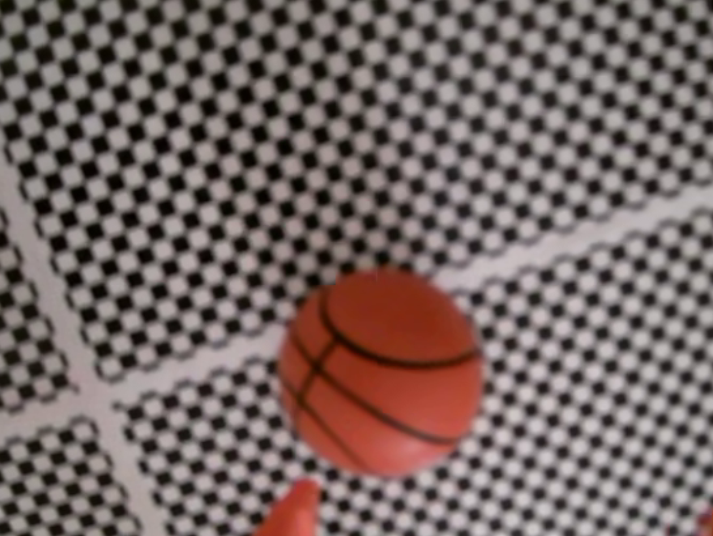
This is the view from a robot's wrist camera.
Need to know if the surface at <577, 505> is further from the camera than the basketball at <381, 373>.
yes
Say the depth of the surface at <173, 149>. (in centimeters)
16 cm
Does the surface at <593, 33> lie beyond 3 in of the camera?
yes
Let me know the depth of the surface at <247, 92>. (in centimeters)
16 cm
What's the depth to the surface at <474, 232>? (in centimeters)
16 cm
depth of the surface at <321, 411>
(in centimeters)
11 cm
